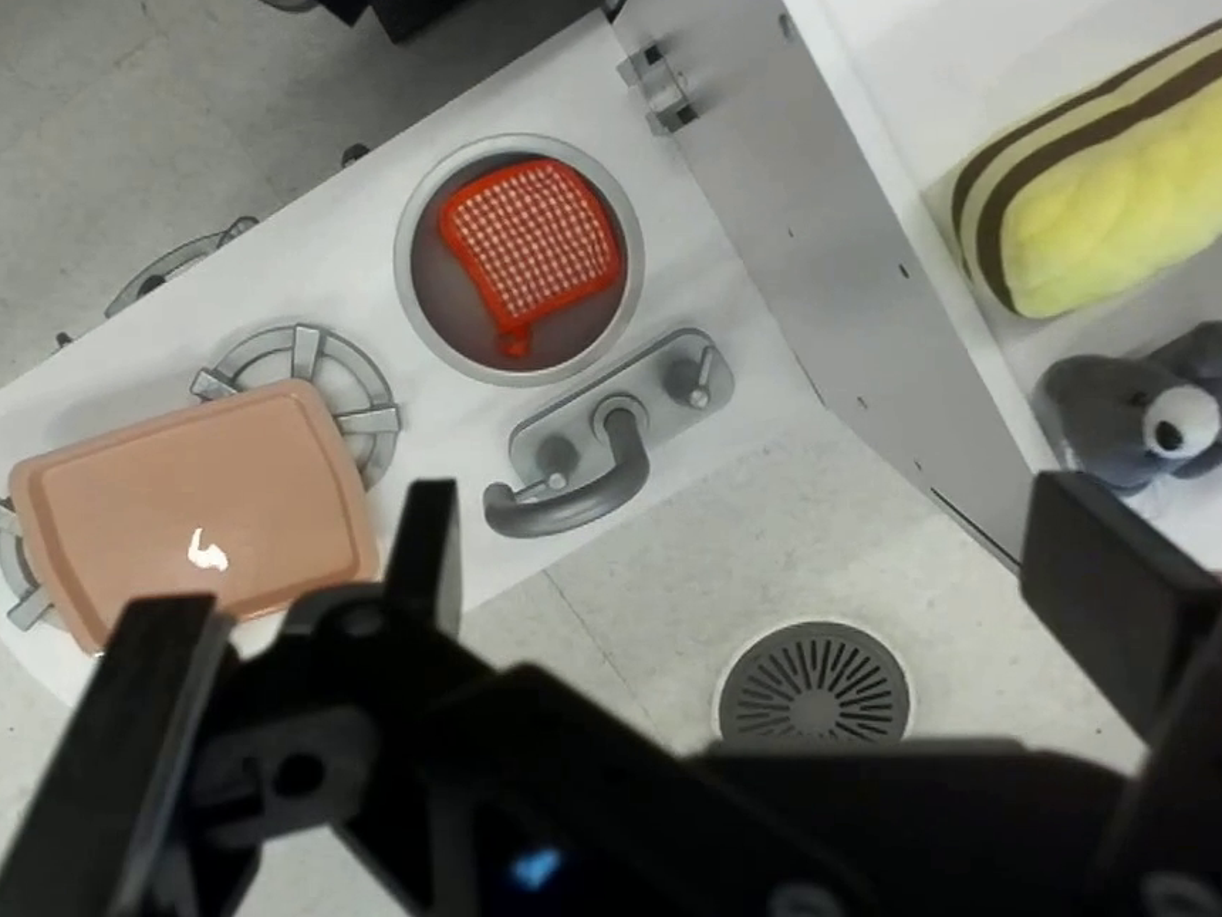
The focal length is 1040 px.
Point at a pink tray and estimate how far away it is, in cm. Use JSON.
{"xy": [206, 505], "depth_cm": 68.7}
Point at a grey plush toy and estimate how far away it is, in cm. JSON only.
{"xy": [1185, 407], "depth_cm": 27.6}
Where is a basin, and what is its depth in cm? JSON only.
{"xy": [428, 304], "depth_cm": 69.1}
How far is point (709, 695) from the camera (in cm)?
125.7
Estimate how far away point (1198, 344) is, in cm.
28.2
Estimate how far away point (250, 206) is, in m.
1.088
